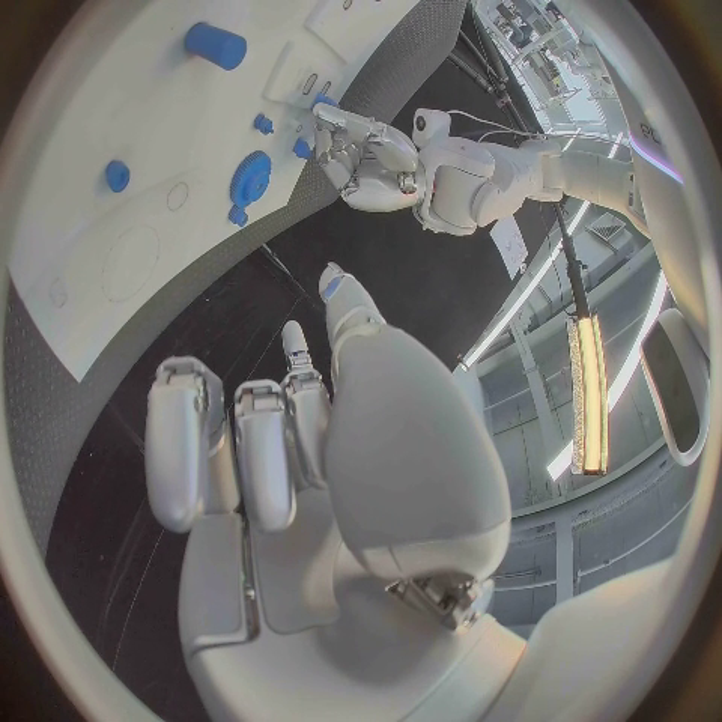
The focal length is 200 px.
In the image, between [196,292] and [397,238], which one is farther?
[397,238]

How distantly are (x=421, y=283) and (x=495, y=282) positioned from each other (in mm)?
481

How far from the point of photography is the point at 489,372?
8.797 ft

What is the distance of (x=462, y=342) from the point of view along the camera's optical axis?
3.635 ft

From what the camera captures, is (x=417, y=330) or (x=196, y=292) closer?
(x=196, y=292)

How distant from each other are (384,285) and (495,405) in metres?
2.552

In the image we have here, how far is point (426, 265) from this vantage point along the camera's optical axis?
97.3 centimetres

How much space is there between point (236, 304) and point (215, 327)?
0.377 ft

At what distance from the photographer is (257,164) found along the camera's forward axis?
0.173m

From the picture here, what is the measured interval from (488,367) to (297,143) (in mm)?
3190

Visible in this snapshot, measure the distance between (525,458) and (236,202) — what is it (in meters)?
3.154

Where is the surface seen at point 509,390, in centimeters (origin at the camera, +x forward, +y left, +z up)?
(235.4, -217.5, -33.3)

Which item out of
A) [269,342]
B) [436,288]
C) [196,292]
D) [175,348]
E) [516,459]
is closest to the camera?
[196,292]

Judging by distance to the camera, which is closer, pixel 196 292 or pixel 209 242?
pixel 209 242

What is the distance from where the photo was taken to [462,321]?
1067mm

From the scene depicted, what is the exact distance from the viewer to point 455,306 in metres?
1.041

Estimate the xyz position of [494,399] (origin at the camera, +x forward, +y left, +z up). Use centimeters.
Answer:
(254.2, -204.7, -45.4)

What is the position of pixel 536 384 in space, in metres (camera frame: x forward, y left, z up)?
(1.769, -2.087, -0.217)

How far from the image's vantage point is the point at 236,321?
0.714 meters

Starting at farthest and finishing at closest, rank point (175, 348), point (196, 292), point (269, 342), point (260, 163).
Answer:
1. point (269, 342)
2. point (175, 348)
3. point (196, 292)
4. point (260, 163)

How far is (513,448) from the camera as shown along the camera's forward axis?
2126mm

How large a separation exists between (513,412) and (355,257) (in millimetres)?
2714

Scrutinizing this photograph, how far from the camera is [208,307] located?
0.633 meters
